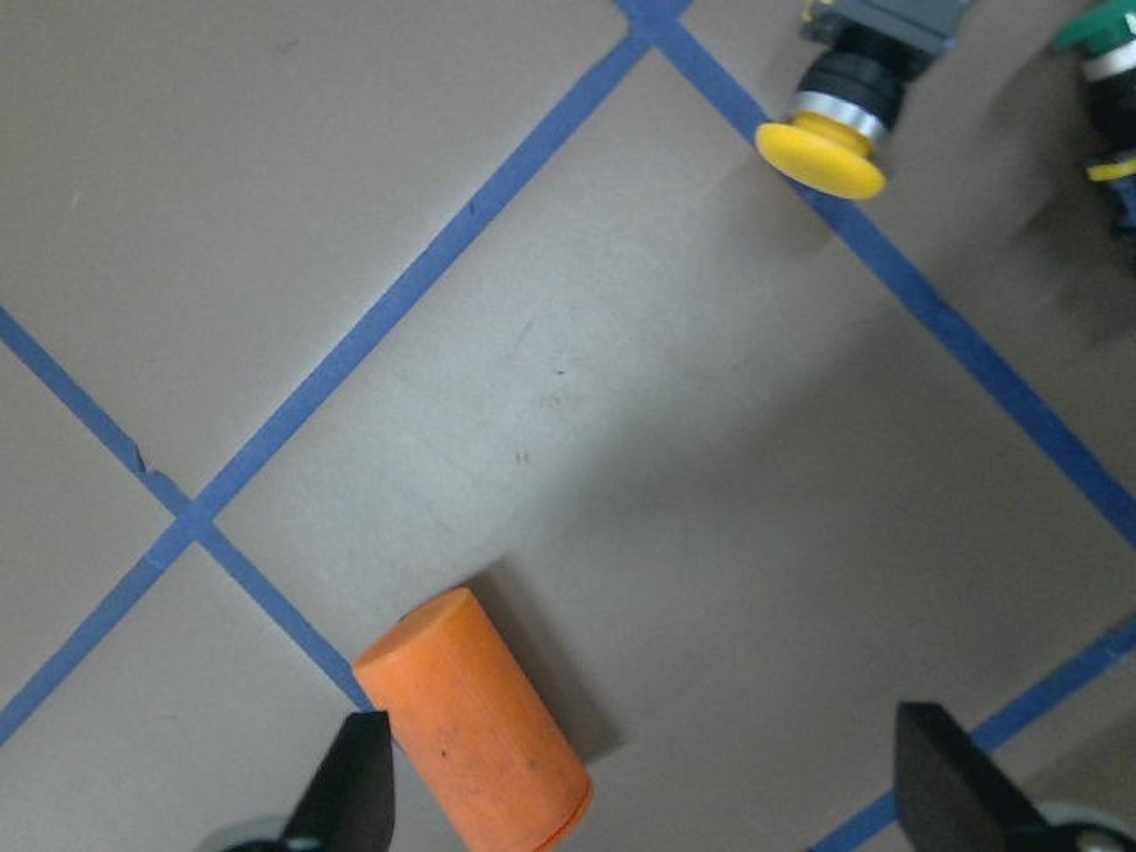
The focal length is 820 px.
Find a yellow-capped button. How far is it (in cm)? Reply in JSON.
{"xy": [813, 149], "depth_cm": 22.0}
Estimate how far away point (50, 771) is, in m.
0.334
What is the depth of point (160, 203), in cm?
28.3
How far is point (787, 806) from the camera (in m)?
0.289
